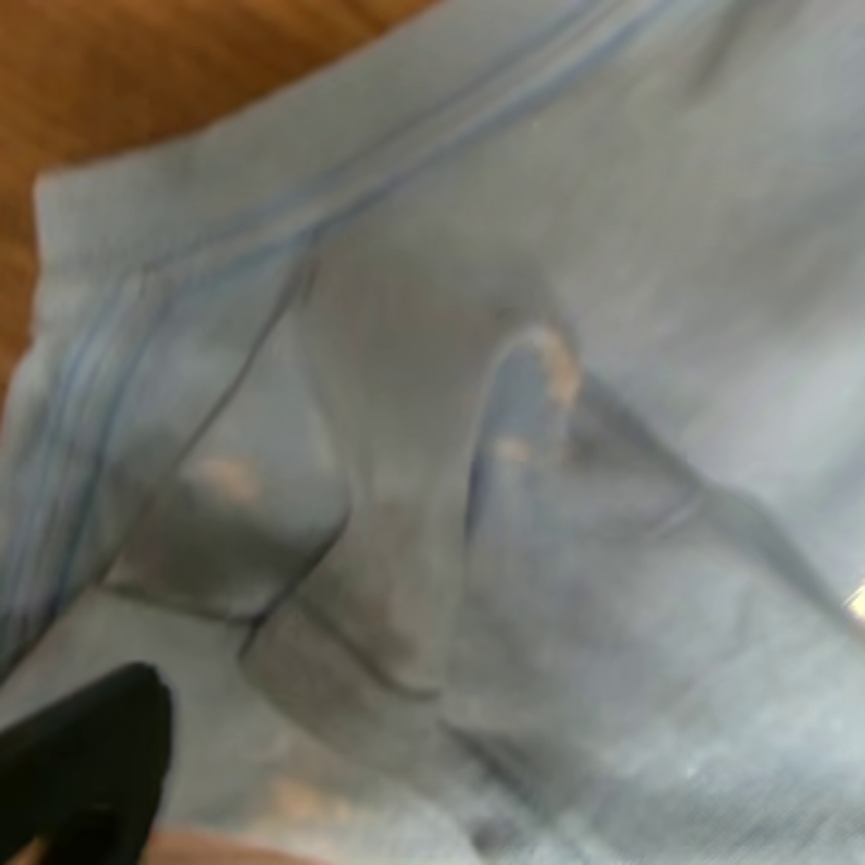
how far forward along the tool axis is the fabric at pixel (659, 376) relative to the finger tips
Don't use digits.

Eight centimetres

